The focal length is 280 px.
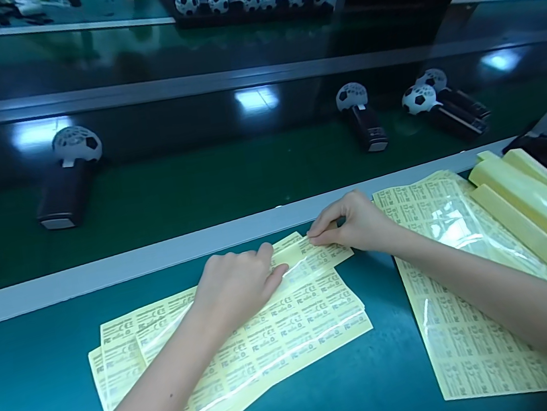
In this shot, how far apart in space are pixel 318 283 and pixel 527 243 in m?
0.291

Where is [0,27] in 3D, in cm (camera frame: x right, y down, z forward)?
(-74.9, -48.8, 76.2)

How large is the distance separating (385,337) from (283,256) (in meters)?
0.146

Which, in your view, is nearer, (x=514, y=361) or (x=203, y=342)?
(x=203, y=342)

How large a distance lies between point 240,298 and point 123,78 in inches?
50.24

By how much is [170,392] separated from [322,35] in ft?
3.966

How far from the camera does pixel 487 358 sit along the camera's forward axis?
0.301m

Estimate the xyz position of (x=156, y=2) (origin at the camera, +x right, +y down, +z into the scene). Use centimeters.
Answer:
(-44.6, -77.0, 105.2)

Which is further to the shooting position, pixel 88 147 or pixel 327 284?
pixel 88 147

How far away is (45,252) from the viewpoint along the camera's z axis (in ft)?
1.165

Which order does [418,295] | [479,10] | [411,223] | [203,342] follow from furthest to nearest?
[479,10] > [411,223] > [418,295] > [203,342]

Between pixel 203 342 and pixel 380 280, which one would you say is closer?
pixel 203 342

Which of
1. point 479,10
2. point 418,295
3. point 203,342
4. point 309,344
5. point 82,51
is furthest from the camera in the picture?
point 479,10

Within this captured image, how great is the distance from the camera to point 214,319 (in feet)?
0.880

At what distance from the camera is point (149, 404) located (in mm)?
225

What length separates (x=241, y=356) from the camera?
0.948 feet

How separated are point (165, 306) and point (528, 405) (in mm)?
390

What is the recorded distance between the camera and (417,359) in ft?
0.983

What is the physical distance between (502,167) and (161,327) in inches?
21.31

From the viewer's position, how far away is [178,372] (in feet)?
0.787

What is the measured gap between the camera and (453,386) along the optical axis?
0.284 m

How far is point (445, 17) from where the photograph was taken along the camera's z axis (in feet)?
4.061

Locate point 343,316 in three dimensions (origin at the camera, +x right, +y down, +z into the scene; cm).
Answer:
(8.1, 12.8, 32.0)
